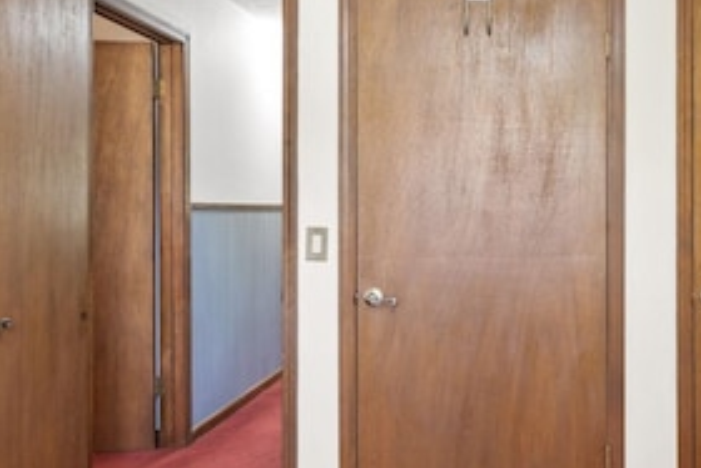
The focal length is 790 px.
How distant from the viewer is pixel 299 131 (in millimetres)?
2830

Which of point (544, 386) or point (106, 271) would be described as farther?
point (106, 271)

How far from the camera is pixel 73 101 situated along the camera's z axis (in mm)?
2793

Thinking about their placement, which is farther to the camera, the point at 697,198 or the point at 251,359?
the point at 251,359

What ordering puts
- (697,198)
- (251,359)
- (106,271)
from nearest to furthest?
(697,198), (106,271), (251,359)

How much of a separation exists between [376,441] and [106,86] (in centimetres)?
227

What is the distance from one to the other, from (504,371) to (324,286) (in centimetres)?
70

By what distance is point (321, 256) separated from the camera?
2.83m

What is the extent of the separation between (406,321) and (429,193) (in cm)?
46

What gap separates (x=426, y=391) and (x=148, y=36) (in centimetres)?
216

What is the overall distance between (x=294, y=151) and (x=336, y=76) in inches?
12.0

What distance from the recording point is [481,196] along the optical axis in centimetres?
274

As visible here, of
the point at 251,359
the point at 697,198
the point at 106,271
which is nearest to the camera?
the point at 697,198

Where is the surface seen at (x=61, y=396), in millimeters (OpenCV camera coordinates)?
(-916, 525, 2773)

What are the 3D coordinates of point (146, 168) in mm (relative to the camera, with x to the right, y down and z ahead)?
(-955, -321, 4007)

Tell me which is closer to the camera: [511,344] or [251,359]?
[511,344]

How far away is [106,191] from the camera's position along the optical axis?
4.04 m

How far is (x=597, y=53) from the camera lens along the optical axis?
104 inches

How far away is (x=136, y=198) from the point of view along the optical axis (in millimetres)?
4020

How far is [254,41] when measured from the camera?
16.6ft

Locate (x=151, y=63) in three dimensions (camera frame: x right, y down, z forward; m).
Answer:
(-0.94, -0.83, 4.00)

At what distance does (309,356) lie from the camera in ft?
9.36

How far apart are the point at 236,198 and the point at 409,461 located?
2.38 meters
